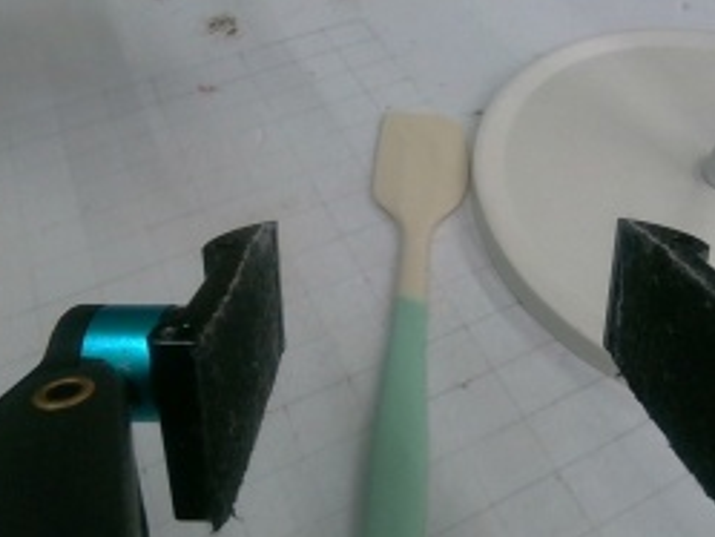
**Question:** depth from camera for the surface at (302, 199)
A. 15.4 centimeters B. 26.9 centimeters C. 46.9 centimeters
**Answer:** B

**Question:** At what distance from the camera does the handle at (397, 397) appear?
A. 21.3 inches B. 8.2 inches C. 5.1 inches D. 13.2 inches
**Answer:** B

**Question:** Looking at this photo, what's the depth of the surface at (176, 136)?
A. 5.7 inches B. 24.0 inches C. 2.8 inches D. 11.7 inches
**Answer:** D

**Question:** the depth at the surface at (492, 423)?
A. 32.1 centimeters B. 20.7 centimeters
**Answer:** B

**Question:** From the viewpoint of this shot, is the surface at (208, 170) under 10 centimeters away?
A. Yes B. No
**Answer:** B

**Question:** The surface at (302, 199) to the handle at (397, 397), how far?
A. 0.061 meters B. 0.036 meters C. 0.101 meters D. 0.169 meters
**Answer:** C

